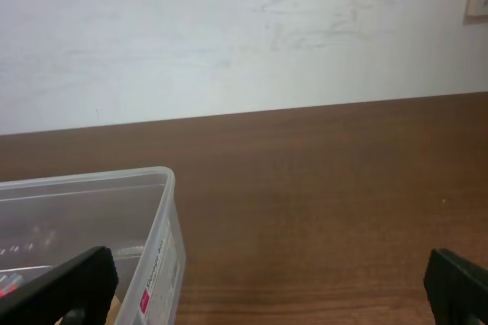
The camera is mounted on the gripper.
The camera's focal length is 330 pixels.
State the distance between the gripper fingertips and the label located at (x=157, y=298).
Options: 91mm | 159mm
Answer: 159mm
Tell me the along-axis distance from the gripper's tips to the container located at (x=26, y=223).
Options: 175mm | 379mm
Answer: 175mm
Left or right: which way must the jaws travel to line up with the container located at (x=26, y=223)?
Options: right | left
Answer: left
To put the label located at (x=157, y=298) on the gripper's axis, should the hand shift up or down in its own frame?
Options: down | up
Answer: down
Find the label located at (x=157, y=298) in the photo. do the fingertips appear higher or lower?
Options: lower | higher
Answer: higher
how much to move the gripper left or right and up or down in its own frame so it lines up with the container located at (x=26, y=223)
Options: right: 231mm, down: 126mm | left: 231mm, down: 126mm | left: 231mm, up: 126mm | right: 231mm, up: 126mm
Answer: left: 231mm, down: 126mm
